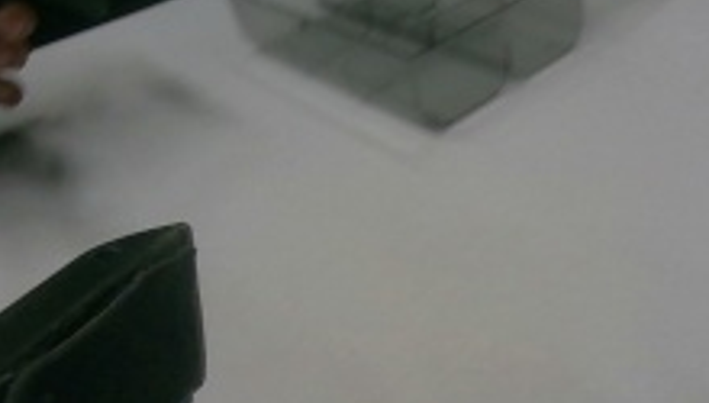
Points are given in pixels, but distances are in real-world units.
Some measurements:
distance between the spot at pixel 301,40 and the spot at pixel 559,17 = 5.6 inches
proximity winner the spot at pixel 301,40 vs the spot at pixel 646,349 = The spot at pixel 646,349
range to the spot at pixel 559,17 = 14.3 inches
depth margin the spot at pixel 501,117 over the spot at pixel 607,314 = 4.5 inches
